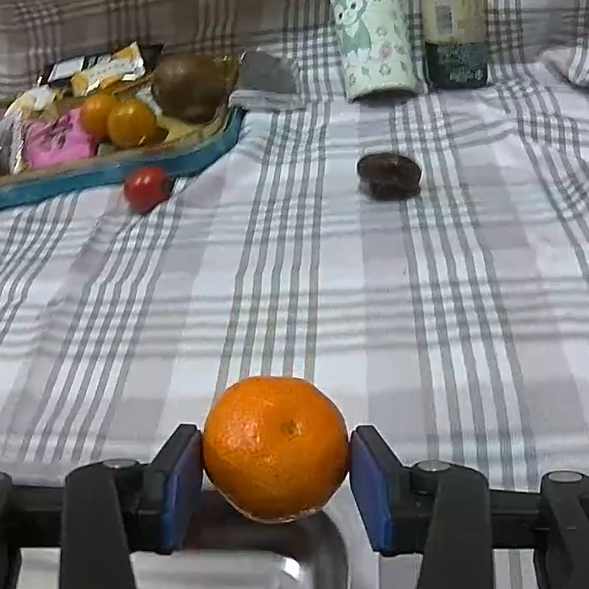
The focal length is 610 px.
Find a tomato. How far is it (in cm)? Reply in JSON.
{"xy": [146, 188], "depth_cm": 42.3}
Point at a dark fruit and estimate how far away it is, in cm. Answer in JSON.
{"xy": [388, 175], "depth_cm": 38.0}
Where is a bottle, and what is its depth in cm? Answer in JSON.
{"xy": [370, 12], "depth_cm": 48.4}
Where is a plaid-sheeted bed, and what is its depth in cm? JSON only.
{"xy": [346, 295], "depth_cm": 33.2}
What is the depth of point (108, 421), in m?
0.291
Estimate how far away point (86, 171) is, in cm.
45.7
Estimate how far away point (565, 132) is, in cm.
40.6
